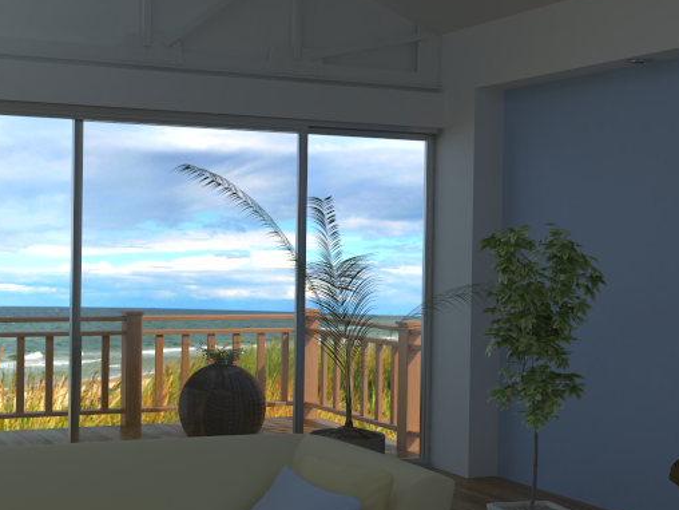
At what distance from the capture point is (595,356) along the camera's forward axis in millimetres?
6148

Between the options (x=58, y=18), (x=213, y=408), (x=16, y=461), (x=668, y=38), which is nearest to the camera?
(x=16, y=461)

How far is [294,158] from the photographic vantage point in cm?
664

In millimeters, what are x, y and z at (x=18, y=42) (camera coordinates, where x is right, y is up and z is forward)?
(-1616, 1069, 5864)

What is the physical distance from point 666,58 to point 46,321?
10.8 feet

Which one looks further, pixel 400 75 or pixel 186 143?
pixel 400 75

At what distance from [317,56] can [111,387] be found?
7.08 feet

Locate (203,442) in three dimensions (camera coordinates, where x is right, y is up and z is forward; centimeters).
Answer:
(-45, -62, 390)

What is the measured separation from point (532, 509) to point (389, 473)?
174 centimetres

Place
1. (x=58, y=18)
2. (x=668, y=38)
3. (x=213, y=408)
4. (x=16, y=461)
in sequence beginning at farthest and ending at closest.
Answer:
(x=213, y=408) → (x=58, y=18) → (x=668, y=38) → (x=16, y=461)

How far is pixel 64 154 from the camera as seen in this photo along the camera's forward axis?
6010 mm

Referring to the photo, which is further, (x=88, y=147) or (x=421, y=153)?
(x=421, y=153)

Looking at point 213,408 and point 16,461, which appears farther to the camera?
point 213,408

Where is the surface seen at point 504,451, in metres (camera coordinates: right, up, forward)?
(0.93, -1.11, 6.81)

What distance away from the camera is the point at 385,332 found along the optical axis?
22.9 feet

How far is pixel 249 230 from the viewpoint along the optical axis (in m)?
6.51

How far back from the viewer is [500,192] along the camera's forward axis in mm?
6848

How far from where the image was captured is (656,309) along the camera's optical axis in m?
5.77

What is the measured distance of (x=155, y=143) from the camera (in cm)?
624

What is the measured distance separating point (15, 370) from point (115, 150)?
1245mm

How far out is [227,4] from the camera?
6462mm

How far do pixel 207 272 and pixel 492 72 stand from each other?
191 centimetres

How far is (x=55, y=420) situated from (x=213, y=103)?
1.86 m
